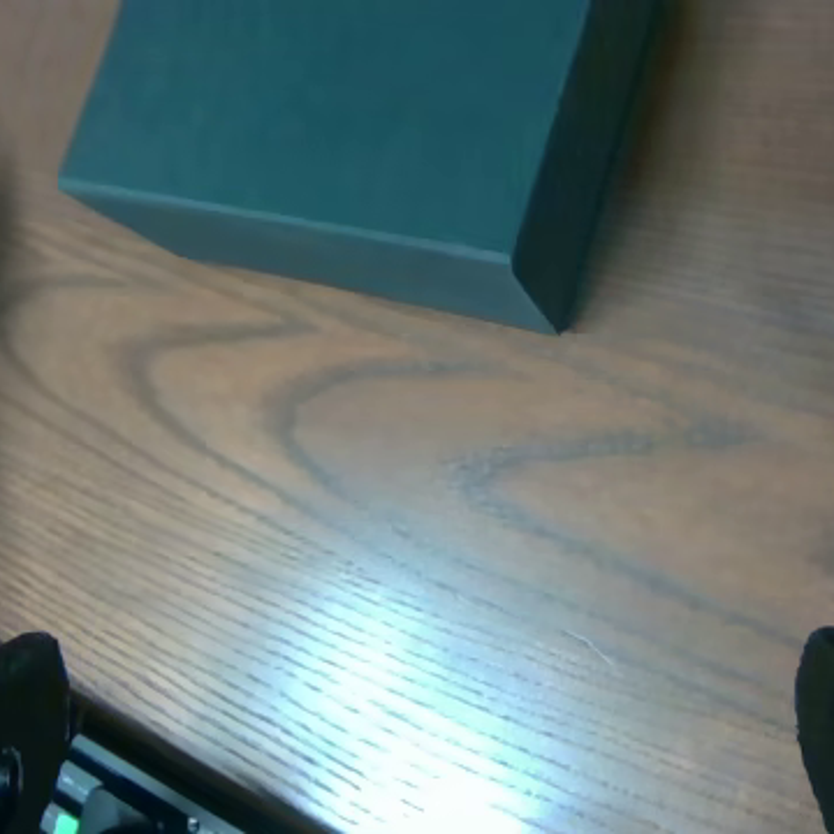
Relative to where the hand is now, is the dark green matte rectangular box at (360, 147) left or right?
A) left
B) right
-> A
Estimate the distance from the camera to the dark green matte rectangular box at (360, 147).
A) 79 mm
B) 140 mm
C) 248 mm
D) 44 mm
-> C
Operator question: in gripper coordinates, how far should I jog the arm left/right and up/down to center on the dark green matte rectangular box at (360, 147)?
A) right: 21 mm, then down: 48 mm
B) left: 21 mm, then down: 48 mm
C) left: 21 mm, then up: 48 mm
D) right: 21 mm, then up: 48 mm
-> C
